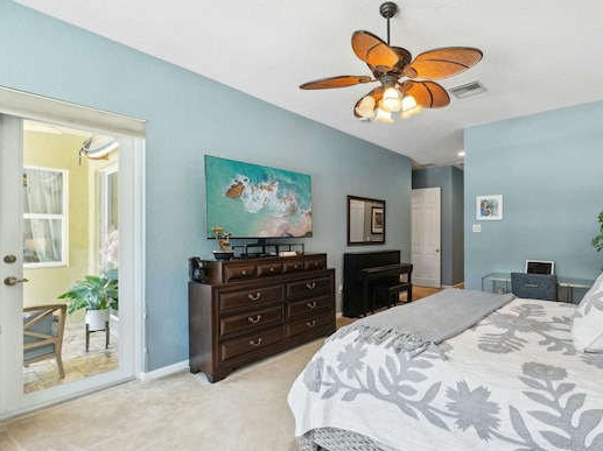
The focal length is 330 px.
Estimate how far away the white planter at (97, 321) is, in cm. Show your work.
Edges: (85, 319), (109, 319)
Actual size ≈ 19.5 cm
Size in pixels = 109 − 85 = 24 px
Distance from the camera = focal length × actual size ÷ size in pixels = 330 × 19.5 ÷ 24 = 268.1 cm
